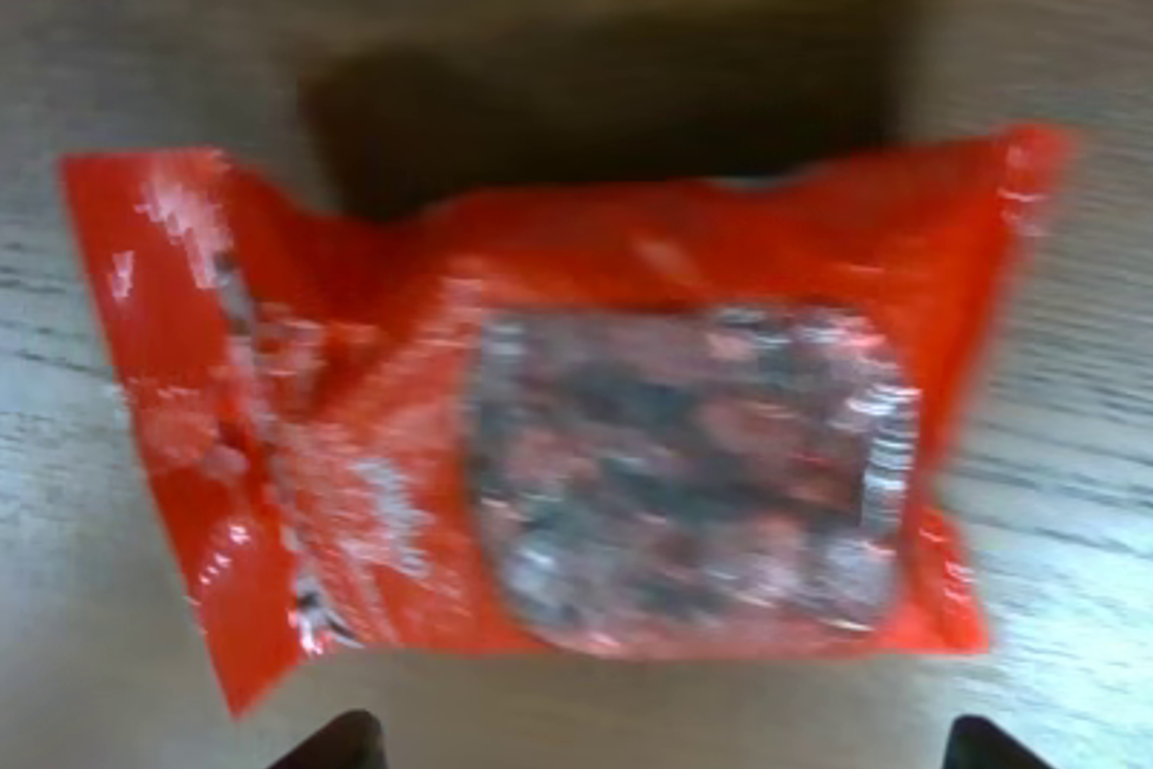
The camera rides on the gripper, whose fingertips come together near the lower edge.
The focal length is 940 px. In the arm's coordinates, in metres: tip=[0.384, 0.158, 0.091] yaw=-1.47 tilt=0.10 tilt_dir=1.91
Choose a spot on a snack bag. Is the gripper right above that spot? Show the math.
Snack bag: pixel (546, 419)
Spot straight below the gripper: (691, 512)
Error right in the picture ≈ -0.022 m
Error up in the picture ≈ 0.013 m
Picture right, in the arm's axes = (cos(yaw), sin(yaw)) = (cos(-1.47), sin(-1.47)) = (0.101, -0.995)
Picture up, in the arm's axes = (-sin(yaw), cos(yaw)) = (0.995, 0.101)
Move = error right × picture right + error up × picture up = -0.022 × (0.101, -0.995) + 0.013 × (0.995, 0.101) = (0.011, 0.023) m
Goal = tip + move = (0.384, 0.158) + (0.011, 0.023) = (0.395, 0.181) m
Length of the move = √(0.011² + 0.023²) = 0.025 m
Lined up (within 0.02 m)? 0.025 ≥ 0.02, so no
